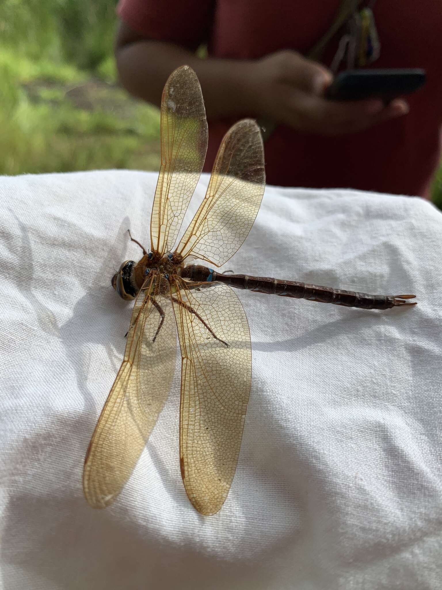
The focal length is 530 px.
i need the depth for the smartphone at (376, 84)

23.8 inches.

